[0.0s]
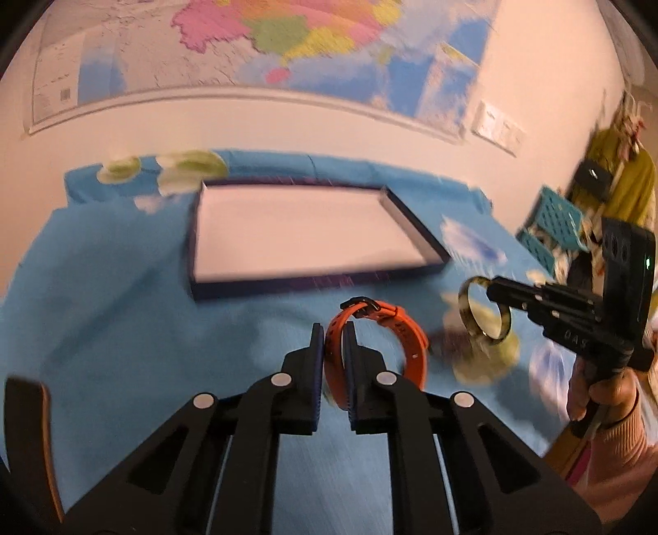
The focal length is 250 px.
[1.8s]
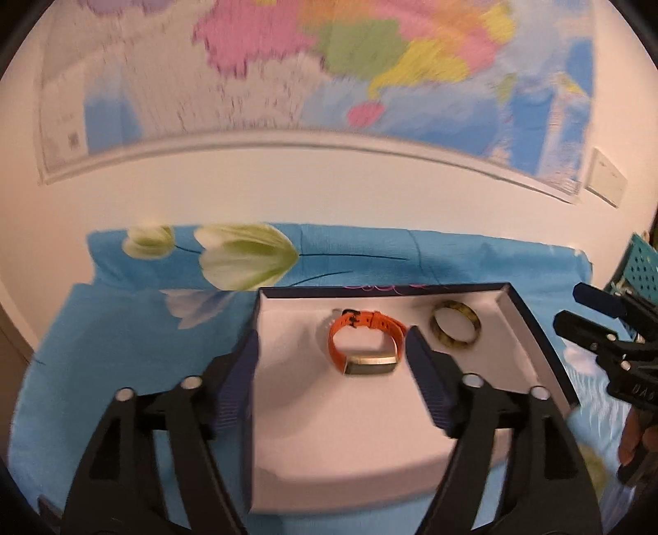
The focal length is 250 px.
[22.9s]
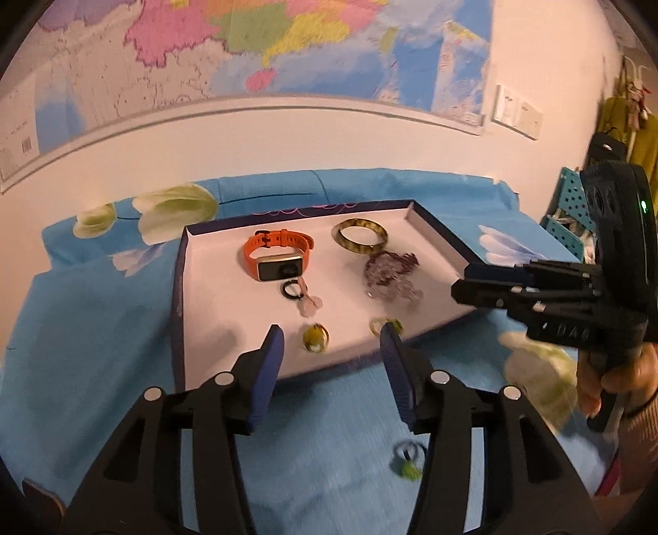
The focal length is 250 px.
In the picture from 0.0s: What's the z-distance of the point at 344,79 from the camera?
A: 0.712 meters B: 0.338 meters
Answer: B
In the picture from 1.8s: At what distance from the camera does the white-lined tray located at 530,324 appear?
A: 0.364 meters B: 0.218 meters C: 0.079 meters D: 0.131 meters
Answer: B
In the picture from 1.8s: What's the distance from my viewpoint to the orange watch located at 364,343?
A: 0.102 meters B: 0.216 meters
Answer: B
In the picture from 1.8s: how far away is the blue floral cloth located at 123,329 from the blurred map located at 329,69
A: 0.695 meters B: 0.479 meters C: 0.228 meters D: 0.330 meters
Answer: D
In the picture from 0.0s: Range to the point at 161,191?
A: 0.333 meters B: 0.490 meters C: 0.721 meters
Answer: A
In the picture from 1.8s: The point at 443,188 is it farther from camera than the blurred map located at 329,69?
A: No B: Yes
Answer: B
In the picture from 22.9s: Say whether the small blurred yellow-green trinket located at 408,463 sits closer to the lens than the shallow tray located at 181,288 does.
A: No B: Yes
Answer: B
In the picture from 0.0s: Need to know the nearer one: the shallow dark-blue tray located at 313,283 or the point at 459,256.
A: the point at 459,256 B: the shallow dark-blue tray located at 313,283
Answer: B
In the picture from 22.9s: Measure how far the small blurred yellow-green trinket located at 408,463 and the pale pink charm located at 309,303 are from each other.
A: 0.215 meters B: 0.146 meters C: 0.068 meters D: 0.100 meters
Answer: B
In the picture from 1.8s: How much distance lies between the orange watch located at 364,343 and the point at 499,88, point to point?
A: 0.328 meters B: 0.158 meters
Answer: A
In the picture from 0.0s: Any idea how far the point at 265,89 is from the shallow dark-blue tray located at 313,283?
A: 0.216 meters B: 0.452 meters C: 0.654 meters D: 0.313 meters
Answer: D
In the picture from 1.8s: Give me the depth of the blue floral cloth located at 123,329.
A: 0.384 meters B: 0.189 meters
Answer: B
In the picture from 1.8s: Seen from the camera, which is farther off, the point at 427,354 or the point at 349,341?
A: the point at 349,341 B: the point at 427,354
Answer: A
